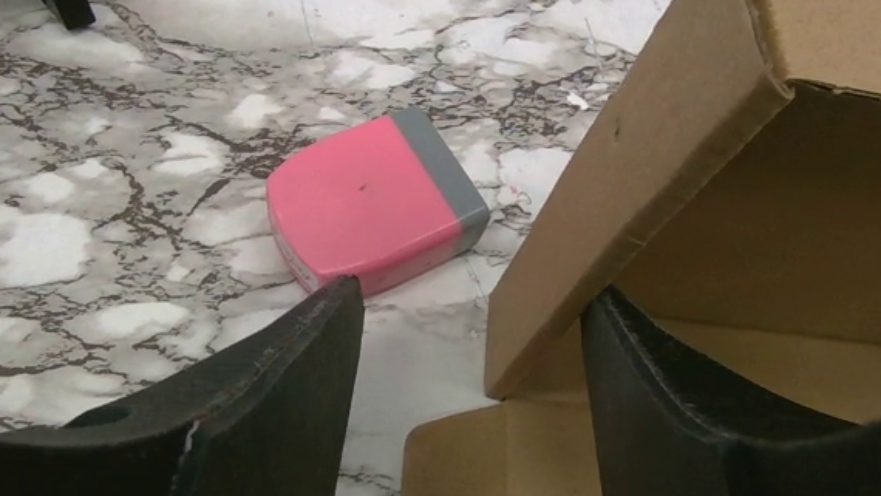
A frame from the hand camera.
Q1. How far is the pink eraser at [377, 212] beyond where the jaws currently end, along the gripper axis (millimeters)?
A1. 31 mm

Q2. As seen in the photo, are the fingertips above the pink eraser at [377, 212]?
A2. No

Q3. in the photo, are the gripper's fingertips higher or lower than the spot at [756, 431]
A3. Higher

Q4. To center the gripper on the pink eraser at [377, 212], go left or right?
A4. Left

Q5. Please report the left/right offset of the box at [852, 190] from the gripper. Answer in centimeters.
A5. Right by 7.7 cm

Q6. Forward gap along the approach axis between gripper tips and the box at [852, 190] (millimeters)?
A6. 5 mm

